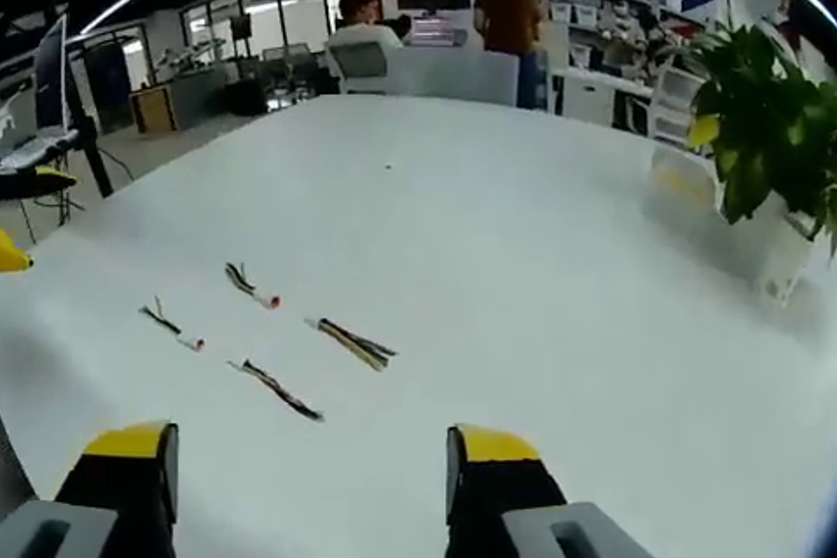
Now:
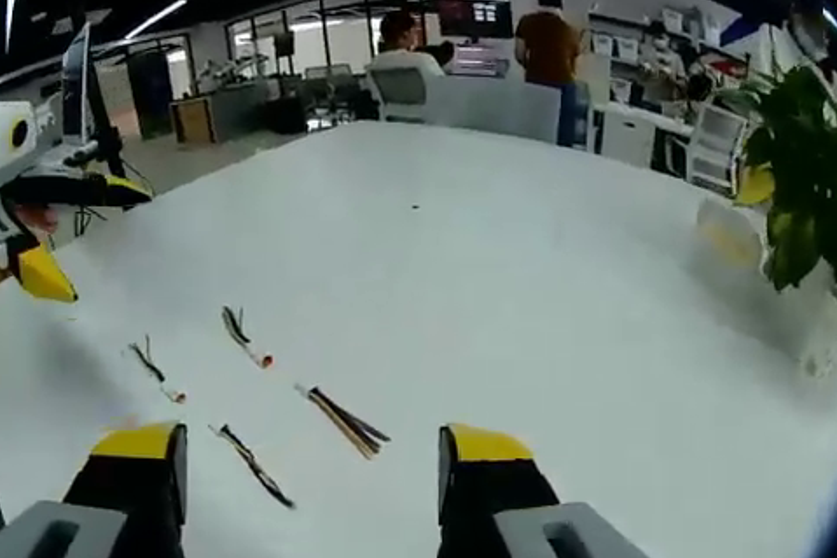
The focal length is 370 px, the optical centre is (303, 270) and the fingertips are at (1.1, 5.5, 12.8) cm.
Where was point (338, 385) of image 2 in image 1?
[342, 315]
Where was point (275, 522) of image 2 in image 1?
[297, 444]
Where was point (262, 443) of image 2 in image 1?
[283, 370]
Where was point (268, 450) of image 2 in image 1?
[288, 375]
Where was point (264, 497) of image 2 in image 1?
[291, 415]
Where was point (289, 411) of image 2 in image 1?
[301, 340]
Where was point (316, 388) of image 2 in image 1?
[324, 319]
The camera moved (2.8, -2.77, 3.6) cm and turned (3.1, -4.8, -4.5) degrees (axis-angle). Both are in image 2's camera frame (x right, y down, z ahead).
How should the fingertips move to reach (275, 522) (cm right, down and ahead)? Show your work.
Same point in image 1: (297, 444)
Lens distortion: too large to triangulate
Depth: about 17.7 cm
Right of the camera: about -1.6 cm
Down from the camera: about 14.5 cm
From the fingertips = (right, down, depth) - fingertips = (-1.6, 14.5, 17.7) - (1.1, 5.5, 12.8) = (-2.7, 9.0, 4.9) cm
Would the fingertips close on that exact spot? no
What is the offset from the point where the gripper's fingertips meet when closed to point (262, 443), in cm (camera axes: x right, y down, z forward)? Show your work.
Same point in image 1: (283, 370)
Lens distortion: too large to triangulate
Depth: about 22.7 cm
Right of the camera: about -2.7 cm
Down from the camera: about 11.5 cm
From the fingertips = (right, down, depth) - fingertips = (-2.7, 11.5, 22.7) - (1.1, 5.5, 12.8) = (-3.8, 6.0, 9.9) cm
Would the fingertips close on that exact spot? no
